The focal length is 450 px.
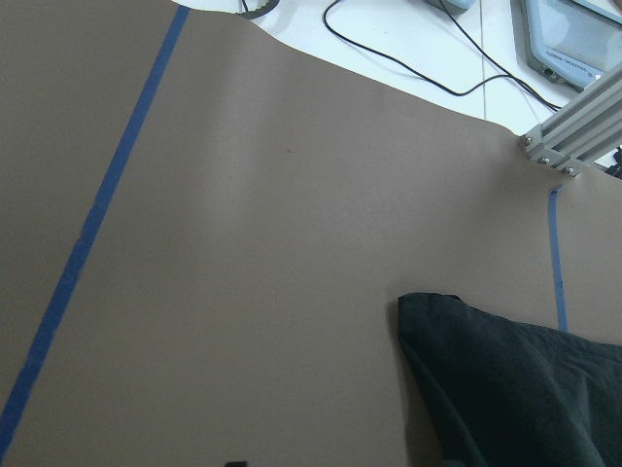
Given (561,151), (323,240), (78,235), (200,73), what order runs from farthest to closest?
1. (561,151)
2. (200,73)
3. (323,240)
4. (78,235)

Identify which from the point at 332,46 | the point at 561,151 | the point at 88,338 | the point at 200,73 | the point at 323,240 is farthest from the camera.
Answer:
the point at 332,46

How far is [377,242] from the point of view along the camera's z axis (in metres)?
0.378

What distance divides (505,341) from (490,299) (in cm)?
4.4

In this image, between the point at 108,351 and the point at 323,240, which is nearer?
the point at 108,351

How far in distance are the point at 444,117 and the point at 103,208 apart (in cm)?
33.6

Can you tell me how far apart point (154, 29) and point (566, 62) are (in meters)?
0.658

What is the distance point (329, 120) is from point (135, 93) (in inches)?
6.51

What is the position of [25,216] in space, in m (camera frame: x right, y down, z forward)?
(-0.186, -0.013, 0.293)

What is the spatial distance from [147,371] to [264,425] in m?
0.082

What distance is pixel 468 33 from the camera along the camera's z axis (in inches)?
28.39

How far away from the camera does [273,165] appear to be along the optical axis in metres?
0.373

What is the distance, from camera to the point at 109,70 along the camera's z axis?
1.169ft

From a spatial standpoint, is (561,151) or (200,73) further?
(561,151)

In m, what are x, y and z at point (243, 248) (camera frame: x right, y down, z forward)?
(-0.050, 0.009, 0.335)

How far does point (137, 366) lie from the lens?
11.06 inches

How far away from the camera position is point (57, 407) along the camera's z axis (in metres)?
0.258

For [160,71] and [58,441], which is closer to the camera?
[58,441]

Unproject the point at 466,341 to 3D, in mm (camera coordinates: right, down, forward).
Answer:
(122, 83, 356)

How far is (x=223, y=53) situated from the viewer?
0.401 m

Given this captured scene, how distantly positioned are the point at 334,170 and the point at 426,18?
0.443 meters

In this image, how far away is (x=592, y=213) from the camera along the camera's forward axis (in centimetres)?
48.4

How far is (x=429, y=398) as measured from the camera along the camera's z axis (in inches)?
13.22
